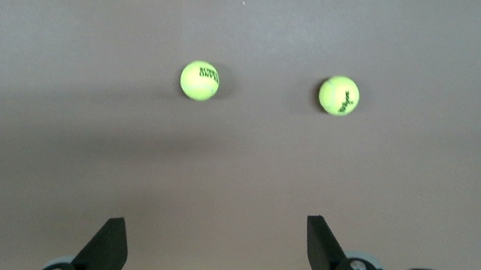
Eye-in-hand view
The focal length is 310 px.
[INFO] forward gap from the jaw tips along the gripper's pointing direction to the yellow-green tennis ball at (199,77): 0.355 m
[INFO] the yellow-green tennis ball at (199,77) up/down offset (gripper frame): up: 0.073 m
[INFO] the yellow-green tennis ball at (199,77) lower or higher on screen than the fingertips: higher
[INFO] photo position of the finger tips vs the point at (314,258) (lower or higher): higher
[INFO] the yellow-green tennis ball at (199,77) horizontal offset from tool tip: left: 0.049 m
